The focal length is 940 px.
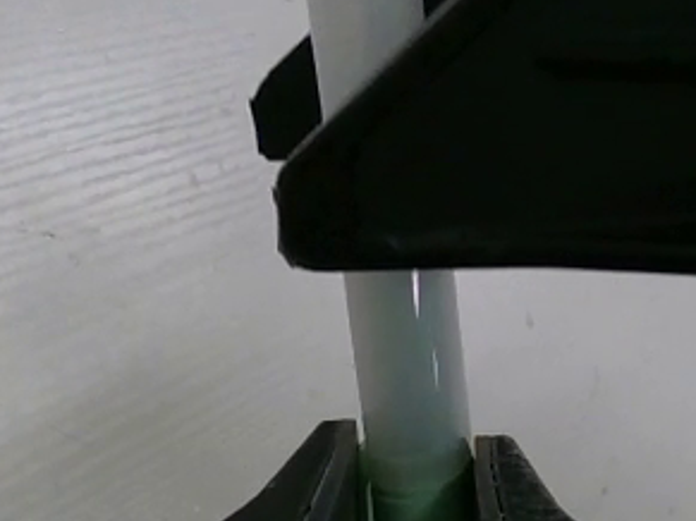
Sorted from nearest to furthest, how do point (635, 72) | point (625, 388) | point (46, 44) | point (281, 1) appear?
point (635, 72)
point (46, 44)
point (281, 1)
point (625, 388)

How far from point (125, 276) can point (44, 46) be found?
0.212ft

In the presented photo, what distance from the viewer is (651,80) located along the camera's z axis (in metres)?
0.102

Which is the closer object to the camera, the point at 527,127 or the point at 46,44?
the point at 527,127

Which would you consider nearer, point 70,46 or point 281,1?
point 70,46

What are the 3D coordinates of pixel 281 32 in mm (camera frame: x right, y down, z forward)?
(-20, -70, 303)

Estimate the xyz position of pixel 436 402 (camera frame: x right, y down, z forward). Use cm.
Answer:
(1.3, 2.0, 13.2)

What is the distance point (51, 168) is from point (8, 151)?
0.035 feet

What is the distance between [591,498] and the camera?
1.007 feet

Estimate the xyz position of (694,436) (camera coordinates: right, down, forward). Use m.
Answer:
(0.133, 0.067, 0.343)

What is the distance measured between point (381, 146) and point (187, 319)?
0.514 ft

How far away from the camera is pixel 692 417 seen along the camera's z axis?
13.62 inches

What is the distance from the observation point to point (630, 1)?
0.101 m

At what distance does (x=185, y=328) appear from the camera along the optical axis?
254 millimetres

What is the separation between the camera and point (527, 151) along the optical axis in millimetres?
106

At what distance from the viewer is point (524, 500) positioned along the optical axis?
0.106m

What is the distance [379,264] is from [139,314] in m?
0.149

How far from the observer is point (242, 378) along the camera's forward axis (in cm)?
25.7

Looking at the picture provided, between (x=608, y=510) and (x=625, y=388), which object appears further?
(x=625, y=388)

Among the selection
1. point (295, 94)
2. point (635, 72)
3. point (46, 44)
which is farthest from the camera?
point (46, 44)

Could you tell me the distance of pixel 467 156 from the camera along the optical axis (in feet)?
0.351

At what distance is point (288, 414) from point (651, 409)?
0.150 meters
